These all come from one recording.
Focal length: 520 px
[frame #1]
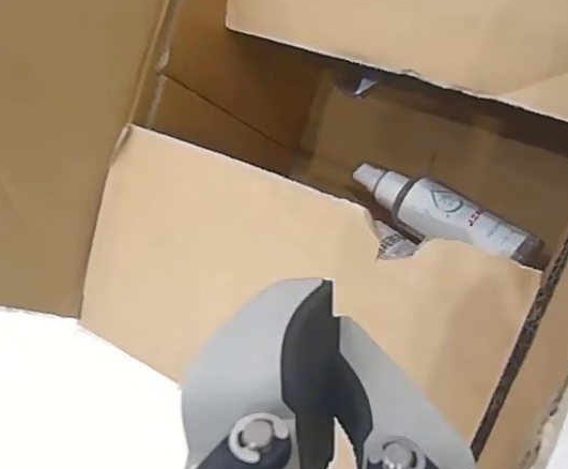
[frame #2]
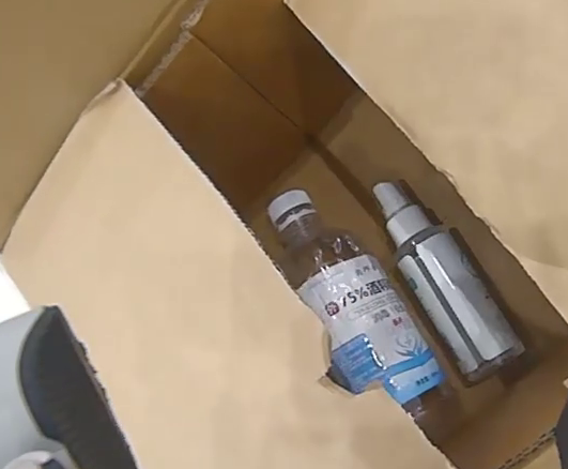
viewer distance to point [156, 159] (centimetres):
23.9
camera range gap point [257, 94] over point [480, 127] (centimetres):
9.5
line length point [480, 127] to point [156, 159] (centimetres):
14.0
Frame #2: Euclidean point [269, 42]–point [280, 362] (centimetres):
17.4
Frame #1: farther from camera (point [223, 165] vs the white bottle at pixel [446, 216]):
white bottle at pixel [446, 216]
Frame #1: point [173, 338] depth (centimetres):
27.9
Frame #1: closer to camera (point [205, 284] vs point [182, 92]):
point [205, 284]
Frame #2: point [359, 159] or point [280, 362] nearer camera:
point [280, 362]
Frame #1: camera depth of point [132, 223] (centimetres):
30.1
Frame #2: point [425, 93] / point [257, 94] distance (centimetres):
11.3
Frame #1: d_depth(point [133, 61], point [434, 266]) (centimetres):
9.1
